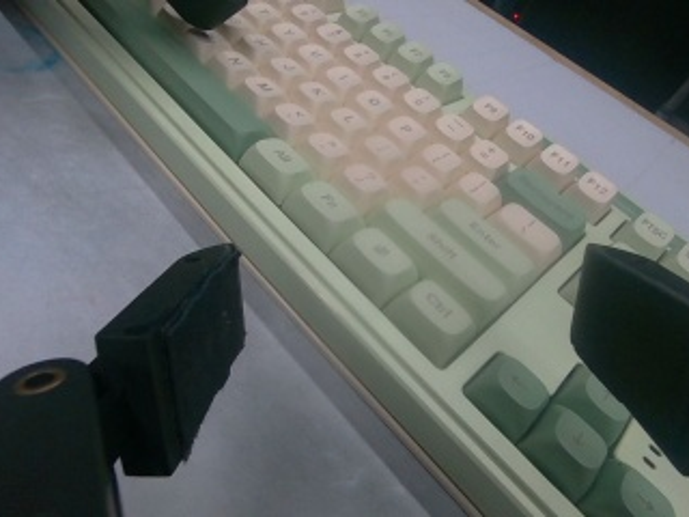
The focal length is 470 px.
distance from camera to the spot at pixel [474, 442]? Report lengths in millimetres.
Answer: 115
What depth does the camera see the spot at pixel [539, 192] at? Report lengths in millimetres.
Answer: 173
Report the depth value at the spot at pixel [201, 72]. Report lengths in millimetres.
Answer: 174
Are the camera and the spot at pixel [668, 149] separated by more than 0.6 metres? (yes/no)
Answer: No
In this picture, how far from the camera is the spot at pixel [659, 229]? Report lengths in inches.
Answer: 6.8
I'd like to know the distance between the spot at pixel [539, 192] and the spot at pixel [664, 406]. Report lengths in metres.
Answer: 0.114
